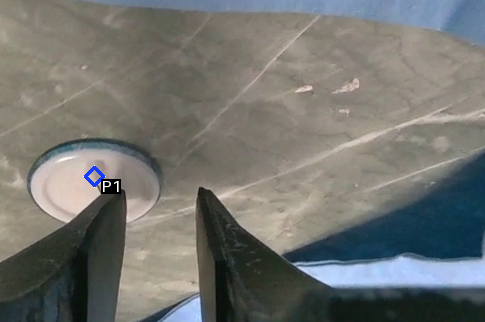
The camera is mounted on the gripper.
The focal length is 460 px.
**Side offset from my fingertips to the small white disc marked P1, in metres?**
0.021 m to the left

